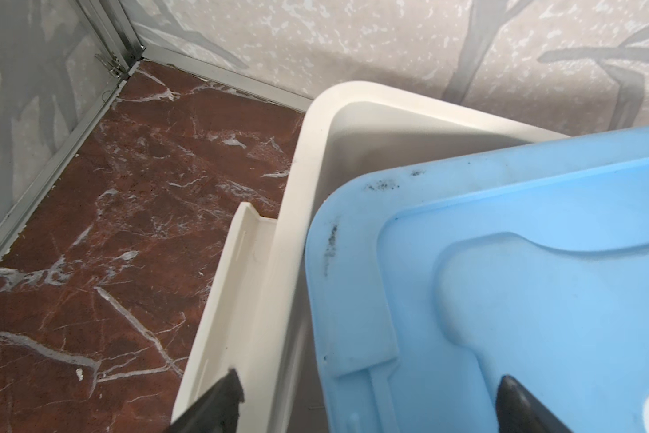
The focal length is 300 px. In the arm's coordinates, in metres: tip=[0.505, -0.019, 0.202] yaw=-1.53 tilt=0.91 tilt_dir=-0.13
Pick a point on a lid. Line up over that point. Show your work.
Lid: pixel (588, 258)
Going straight down, the gripper lands at: (364, 397)
Error right in the image ≈ 0.104 m
Error up in the image ≈ 0.049 m
Image right, in the arm's axes = (cos(yaw), sin(yaw)) = (cos(-1.53), sin(-1.53)) = (0.041, -0.999)
Image up, in the arm's axes = (-sin(yaw), cos(yaw)) = (0.999, 0.041)
Move = error right × image right + error up × image up = 0.104 × (0.041, -0.999) + 0.049 × (0.999, 0.041) = (0.053, -0.102) m
Target = tip + move = (0.505, -0.019) + (0.053, -0.102) = (0.558, -0.121) m
Distance to move = √(0.053² + (-0.102)²) = 0.115 m
Already lined up (within 0.02 m)? 0.115 ≥ 0.02, so no
